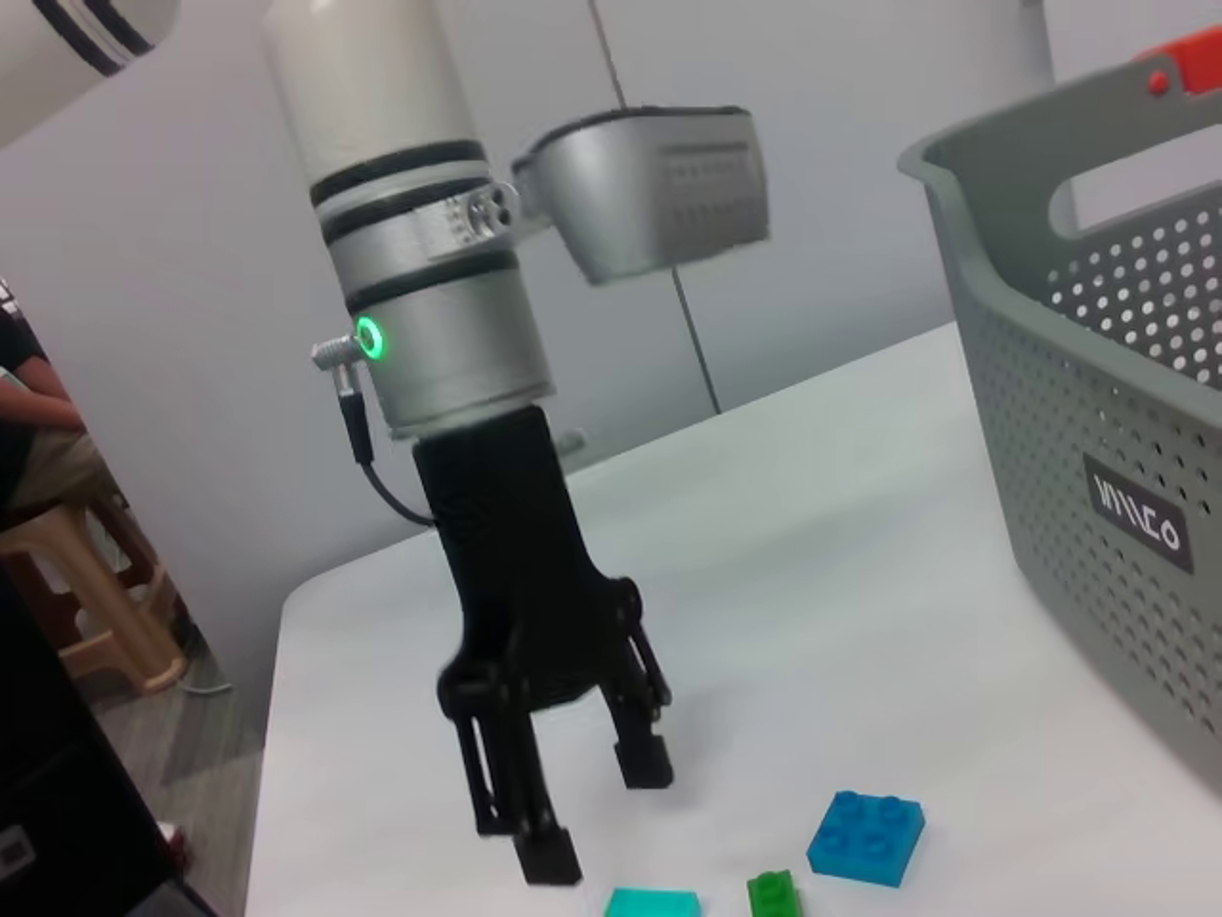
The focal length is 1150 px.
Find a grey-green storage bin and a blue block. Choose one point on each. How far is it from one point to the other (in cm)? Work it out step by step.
Grey-green storage bin: at (1089, 511), depth ≈ 39.0 cm
Blue block: at (867, 835), depth ≈ 40.4 cm
Gap in the image plane ≈ 13.4 cm
Depth gap = 40.4 - 39.0 = 1.4 cm
Straight-line distance = √(gap in the image plane² + depth gap²) = √(13.4² + 1.4²) = 13.5 cm
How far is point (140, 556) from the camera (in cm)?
217.2
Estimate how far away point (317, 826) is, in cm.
52.4
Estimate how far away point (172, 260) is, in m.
0.712
